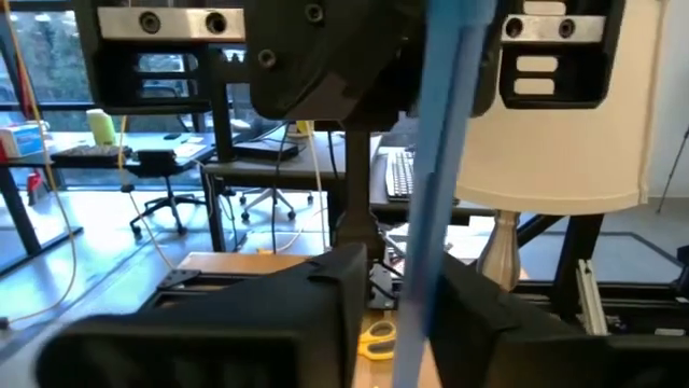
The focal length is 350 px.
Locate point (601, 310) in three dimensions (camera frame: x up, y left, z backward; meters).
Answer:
(-0.180, -0.401, -0.546)

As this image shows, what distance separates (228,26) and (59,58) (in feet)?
13.266

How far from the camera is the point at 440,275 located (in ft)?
0.266

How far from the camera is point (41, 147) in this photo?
1897 mm

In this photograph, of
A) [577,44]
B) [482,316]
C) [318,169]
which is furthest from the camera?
[318,169]

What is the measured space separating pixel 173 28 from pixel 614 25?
0.534ft

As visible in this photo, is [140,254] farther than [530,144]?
Yes

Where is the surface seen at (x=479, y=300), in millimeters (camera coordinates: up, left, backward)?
(-21, -26, -69)

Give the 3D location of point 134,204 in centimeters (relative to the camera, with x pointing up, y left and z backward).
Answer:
(-6.0, 188.3, -304.6)

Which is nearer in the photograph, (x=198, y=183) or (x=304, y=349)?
(x=304, y=349)

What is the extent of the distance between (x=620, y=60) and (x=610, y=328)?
51.1 cm

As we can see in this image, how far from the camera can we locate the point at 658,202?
10.464 ft

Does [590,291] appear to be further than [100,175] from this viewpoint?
No

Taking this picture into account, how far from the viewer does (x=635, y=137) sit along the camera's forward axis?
0.334 metres

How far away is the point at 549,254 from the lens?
215.1cm

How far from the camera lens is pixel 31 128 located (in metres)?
1.848

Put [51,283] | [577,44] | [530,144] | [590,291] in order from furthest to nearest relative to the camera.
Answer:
[51,283]
[590,291]
[530,144]
[577,44]

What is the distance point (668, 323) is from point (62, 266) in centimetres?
297.7

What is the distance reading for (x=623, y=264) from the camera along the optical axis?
7.323ft

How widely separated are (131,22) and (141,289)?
235.2 centimetres

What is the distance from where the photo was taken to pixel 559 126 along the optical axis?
326 mm

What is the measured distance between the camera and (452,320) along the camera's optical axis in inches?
3.01
